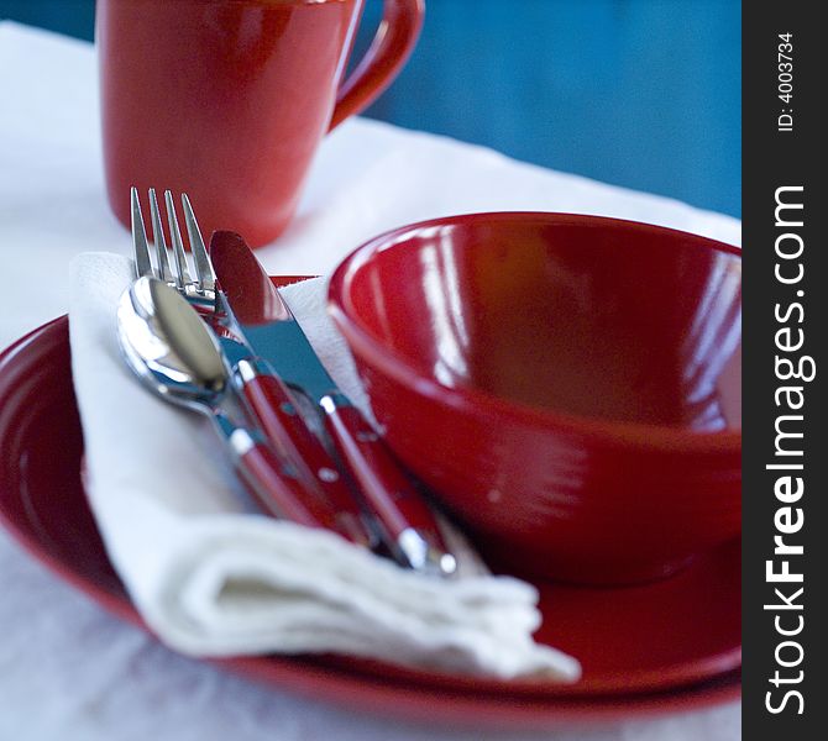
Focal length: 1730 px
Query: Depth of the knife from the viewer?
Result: Looks like 60.5 centimeters.
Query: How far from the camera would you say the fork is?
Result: I'd estimate 61.1 centimeters.
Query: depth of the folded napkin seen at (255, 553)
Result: Roughly 49.1 centimeters from the viewpoint.
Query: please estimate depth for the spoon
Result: Looks like 61.1 centimeters.
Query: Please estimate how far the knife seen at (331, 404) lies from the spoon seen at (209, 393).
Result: Around 4.4 centimeters.
